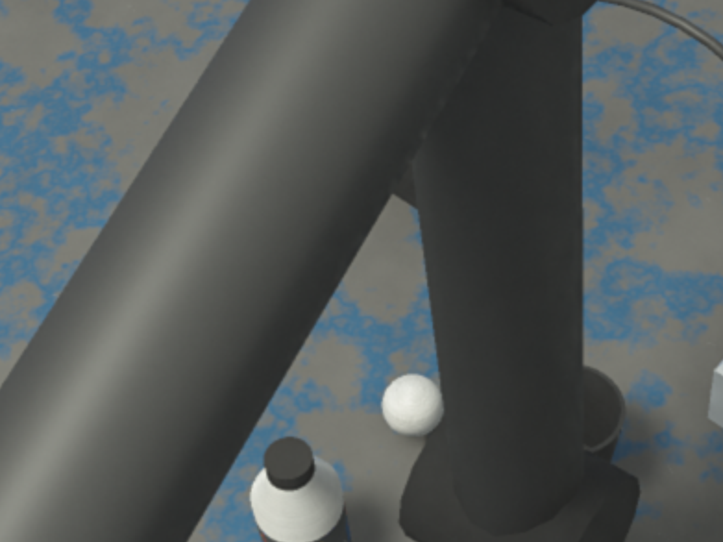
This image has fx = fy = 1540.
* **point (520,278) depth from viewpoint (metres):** 0.649
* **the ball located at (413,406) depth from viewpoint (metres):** 1.055
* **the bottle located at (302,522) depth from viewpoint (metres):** 0.939
